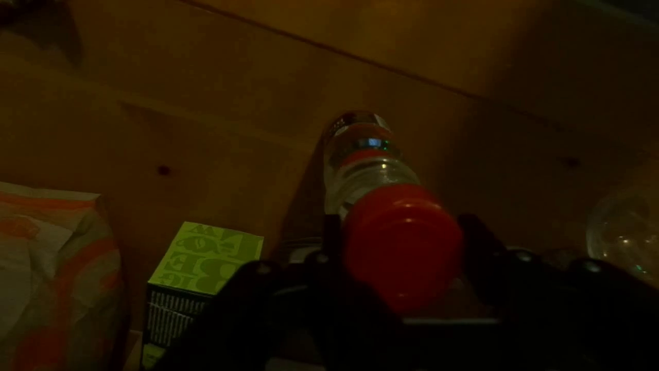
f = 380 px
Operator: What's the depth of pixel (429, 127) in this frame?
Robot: Roughly 292 millimeters from the viewpoint.
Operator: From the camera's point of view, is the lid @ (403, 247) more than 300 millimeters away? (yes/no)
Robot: no
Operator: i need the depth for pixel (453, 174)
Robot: 310 millimeters or so.
